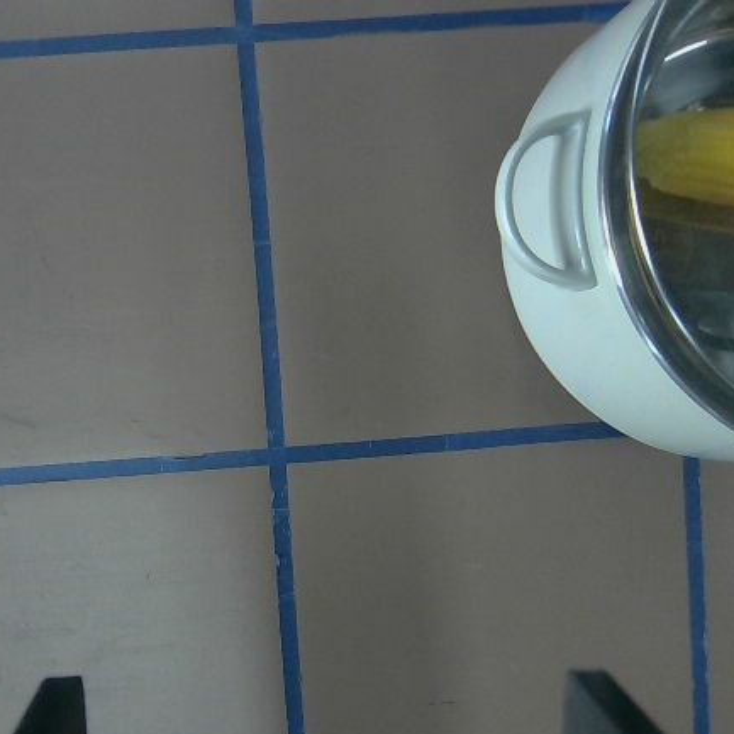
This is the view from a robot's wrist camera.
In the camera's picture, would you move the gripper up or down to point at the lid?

Up

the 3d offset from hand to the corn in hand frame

Right: 20.4 cm / up: 15.2 cm / forward: 21.4 cm

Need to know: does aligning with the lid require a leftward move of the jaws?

No

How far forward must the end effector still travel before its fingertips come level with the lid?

21.7 cm

